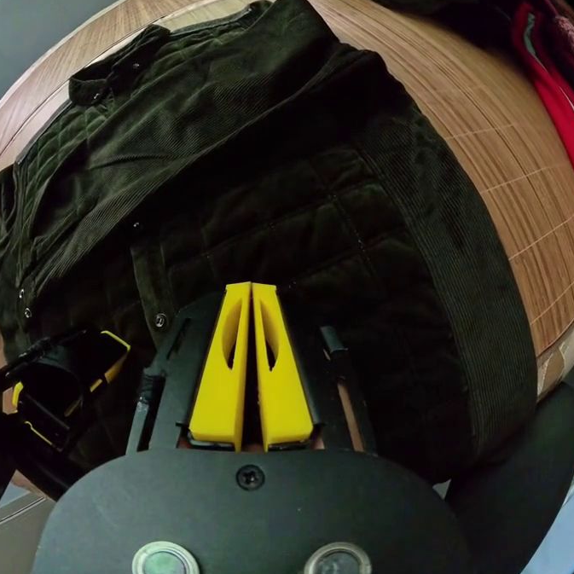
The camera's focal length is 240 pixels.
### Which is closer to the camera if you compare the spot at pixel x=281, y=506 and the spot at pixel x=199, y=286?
the spot at pixel x=281, y=506

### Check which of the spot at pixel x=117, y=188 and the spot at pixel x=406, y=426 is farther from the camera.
the spot at pixel x=117, y=188

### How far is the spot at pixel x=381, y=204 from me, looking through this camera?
roughly 18.4 cm

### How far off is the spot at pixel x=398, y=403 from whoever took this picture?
roughly 16.6 cm

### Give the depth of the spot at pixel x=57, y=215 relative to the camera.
roughly 19.5 cm

